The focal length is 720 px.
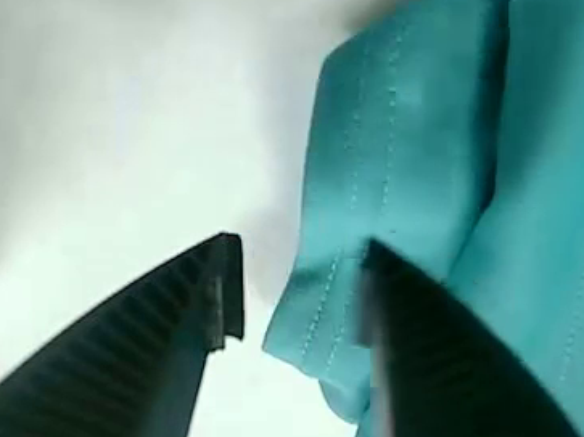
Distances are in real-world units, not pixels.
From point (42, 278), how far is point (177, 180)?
0.059 m

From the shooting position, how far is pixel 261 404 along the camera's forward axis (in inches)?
8.39

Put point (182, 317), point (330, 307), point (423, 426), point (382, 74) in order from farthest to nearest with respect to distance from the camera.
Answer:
1. point (330, 307)
2. point (382, 74)
3. point (182, 317)
4. point (423, 426)

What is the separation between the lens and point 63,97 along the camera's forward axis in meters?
0.166

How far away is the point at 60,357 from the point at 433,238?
0.079 metres

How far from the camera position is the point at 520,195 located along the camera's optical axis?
0.452ft

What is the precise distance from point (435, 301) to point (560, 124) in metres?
0.043

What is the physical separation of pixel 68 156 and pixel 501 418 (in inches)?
4.89

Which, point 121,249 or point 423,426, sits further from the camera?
point 121,249

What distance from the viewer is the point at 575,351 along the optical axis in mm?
159

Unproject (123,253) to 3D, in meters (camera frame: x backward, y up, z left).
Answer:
(-0.191, -0.009, 0.044)

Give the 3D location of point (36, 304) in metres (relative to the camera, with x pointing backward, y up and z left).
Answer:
(-0.211, -0.025, 0.074)

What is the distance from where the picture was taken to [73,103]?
0.546 ft

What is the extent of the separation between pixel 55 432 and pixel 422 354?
48 millimetres

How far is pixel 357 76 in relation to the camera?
0.139 meters

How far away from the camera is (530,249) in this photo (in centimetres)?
14.2

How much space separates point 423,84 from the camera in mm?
137

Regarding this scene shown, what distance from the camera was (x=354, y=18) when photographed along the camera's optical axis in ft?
0.455

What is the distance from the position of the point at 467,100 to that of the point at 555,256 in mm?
36

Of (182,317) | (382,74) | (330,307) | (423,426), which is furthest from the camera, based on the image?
(330,307)

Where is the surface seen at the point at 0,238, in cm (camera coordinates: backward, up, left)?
(-19.9, -0.5, 8.0)

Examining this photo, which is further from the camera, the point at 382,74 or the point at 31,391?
the point at 382,74

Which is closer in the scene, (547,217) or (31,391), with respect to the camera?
(31,391)
